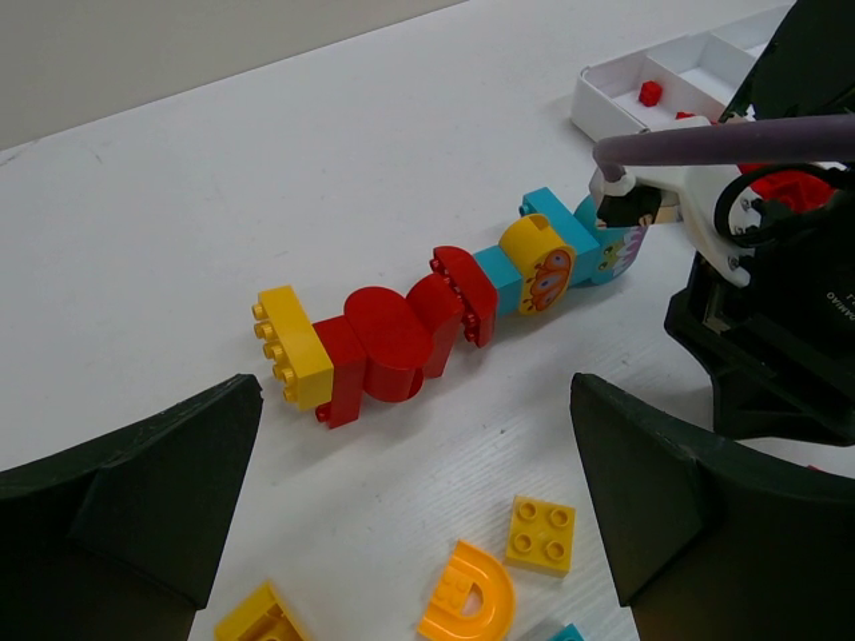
> Listing the yellow brick seen at 263,620 and the orange arch seen at 468,608 by position from left to right, someone accidentally reversed the order. Which ended up last, the orange arch seen at 468,608 or the yellow brick seen at 263,620?
[A] the yellow brick [B] the orange arch
A
> Shifting my gaze from the yellow brick seen at 263,620 to the orange arch seen at 468,608 in this shot, do my eyes move right or left?
[A] left [B] right
B
